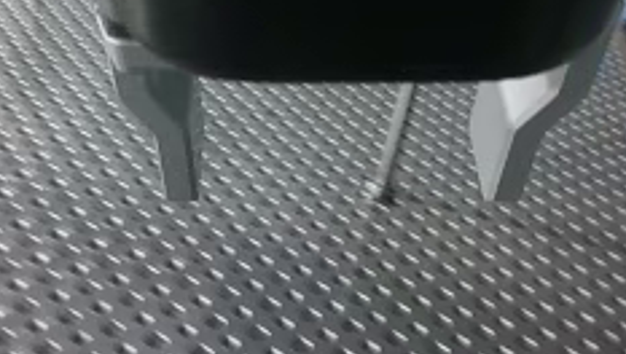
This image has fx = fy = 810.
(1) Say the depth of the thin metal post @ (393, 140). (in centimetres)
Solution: Approximately 45.6 centimetres.
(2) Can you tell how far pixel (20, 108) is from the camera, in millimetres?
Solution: Approximately 489 millimetres.
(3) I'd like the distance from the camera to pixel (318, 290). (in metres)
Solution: Approximately 0.401 metres.
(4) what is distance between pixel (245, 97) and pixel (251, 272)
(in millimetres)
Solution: Approximately 180 millimetres.
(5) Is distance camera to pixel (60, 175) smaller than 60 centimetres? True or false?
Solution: True.
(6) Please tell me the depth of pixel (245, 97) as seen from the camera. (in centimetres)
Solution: Approximately 54.7 centimetres.
